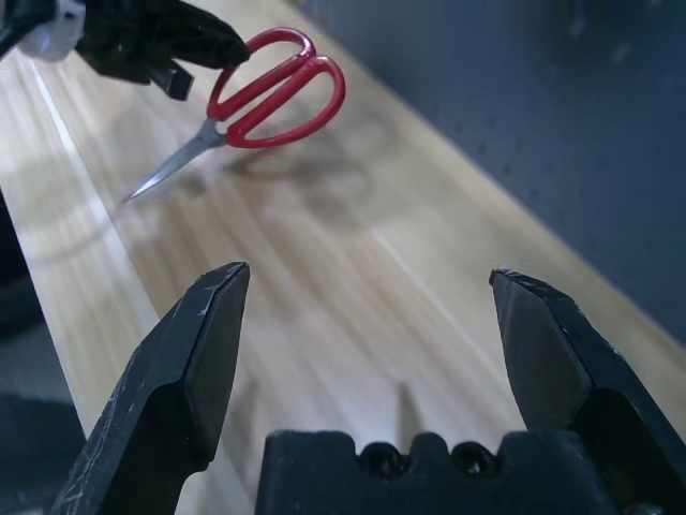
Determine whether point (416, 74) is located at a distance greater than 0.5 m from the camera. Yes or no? No.
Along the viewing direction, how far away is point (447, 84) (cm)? Estimated at 29.6 cm.
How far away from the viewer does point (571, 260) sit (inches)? 10.5 in.
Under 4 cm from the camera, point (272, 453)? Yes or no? No.
